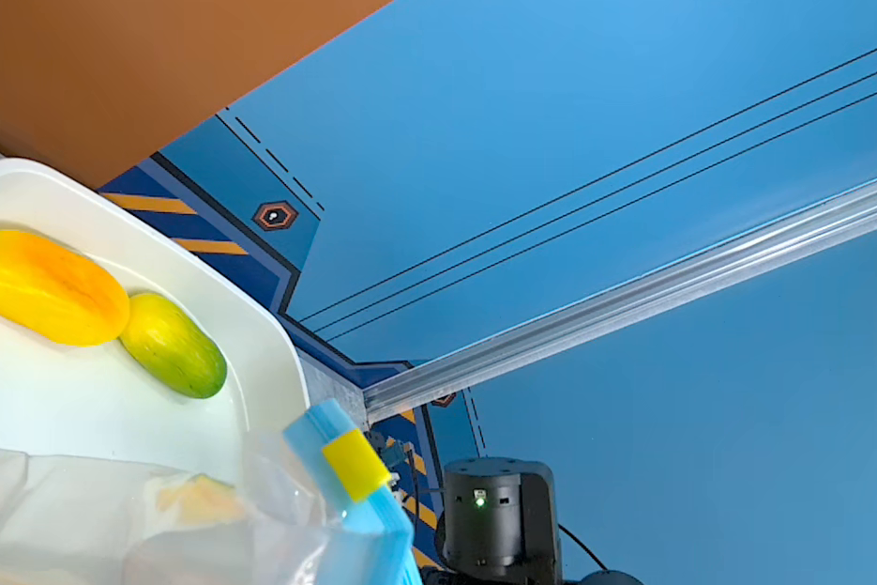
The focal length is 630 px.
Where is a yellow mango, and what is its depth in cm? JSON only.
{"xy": [40, 284], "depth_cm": 42.2}
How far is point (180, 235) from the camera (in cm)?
65.1
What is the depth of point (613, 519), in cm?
85.3
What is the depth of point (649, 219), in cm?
78.1
